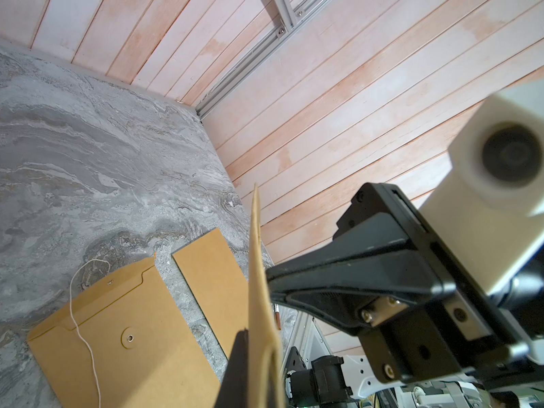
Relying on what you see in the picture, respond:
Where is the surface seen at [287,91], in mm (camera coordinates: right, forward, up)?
(44, 738, 333)

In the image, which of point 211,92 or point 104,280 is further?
point 211,92

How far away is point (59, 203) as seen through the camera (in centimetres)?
27.6

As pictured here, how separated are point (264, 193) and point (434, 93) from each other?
0.536 metres

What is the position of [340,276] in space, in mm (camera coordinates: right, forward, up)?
(33, 116, -34)

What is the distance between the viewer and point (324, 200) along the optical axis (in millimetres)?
767

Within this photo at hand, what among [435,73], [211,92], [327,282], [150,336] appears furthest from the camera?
[211,92]

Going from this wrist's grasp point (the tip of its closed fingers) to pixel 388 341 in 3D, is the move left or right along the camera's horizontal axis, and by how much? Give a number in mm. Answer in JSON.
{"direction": "right", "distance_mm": 71}

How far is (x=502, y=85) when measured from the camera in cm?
61.0

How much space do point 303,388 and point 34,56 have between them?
0.752 metres

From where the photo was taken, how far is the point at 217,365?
1.242 ft

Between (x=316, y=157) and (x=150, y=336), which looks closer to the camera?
(x=150, y=336)

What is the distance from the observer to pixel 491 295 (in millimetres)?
124

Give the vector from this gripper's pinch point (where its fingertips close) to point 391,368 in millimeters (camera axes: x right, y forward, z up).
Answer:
(72, 32, -30)

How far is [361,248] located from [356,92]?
0.678 metres

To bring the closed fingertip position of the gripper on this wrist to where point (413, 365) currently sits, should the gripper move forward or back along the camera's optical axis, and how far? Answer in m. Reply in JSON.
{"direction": "forward", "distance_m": 0.028}

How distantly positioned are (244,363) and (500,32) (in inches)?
33.78

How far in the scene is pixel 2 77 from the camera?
0.281m

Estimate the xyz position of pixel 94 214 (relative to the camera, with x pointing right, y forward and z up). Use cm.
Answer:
(-25.8, 30.8, -1.4)

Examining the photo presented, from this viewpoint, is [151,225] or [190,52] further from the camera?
[190,52]

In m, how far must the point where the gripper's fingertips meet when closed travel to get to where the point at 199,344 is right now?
0.338

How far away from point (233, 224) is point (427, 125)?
58.1 cm

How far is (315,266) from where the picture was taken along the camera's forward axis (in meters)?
0.121

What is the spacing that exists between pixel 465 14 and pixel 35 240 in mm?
939

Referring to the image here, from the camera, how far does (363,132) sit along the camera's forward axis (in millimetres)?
705

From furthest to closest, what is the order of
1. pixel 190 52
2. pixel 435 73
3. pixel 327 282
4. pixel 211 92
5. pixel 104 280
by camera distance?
pixel 211 92 → pixel 435 73 → pixel 190 52 → pixel 104 280 → pixel 327 282

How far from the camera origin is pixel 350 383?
1.478 ft
